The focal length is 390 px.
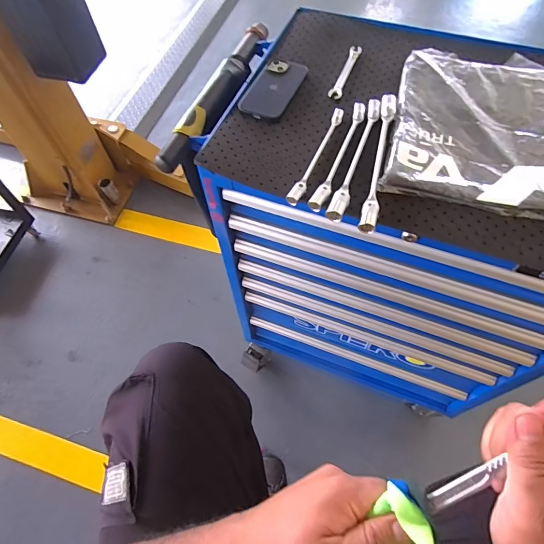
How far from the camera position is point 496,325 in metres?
0.744

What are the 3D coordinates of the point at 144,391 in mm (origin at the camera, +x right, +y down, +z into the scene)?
(-169, 158, 511)

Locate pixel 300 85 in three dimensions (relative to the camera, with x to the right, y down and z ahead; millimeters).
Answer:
(50, -324, 672)

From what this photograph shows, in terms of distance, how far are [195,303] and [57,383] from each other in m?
0.586

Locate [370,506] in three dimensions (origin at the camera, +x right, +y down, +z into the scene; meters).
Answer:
(0.065, 0.156, 0.256)

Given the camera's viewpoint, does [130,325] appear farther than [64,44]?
Yes

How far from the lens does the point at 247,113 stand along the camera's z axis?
643mm

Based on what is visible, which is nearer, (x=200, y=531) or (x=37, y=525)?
(x=200, y=531)

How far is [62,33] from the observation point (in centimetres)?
113.5

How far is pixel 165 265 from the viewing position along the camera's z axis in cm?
160.6

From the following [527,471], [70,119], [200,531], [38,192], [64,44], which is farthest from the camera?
[38,192]

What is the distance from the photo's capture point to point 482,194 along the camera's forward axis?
52.9 cm

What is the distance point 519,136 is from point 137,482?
70.5 centimetres

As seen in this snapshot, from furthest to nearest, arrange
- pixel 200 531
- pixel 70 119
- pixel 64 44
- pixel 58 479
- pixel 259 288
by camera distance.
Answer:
pixel 70 119, pixel 58 479, pixel 64 44, pixel 259 288, pixel 200 531

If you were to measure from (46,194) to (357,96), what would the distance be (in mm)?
1640

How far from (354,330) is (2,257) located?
4.998ft

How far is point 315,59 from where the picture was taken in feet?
2.350

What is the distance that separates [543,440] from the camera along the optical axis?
224 mm

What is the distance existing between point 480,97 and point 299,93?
0.293 m

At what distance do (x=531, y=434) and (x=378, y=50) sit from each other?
71.1 cm

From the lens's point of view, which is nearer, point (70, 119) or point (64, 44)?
point (64, 44)

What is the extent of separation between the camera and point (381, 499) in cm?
25.8

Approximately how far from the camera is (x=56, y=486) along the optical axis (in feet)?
4.234
